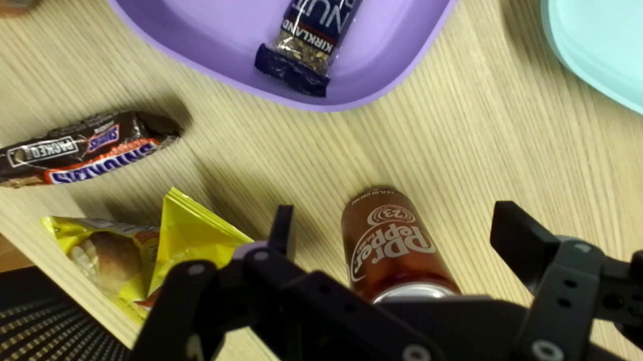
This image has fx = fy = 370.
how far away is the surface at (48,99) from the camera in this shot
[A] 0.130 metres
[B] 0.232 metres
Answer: B
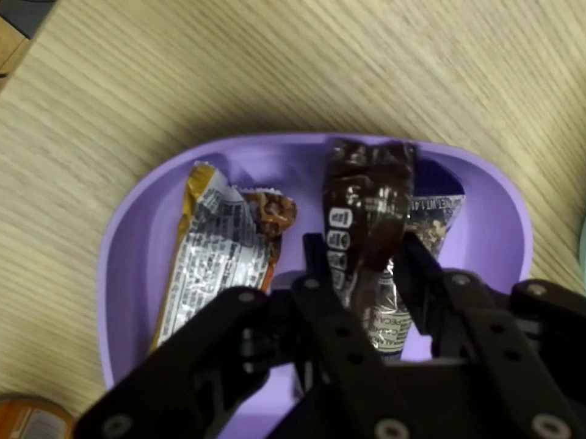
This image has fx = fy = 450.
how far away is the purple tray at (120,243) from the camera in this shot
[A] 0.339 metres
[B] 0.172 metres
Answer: B
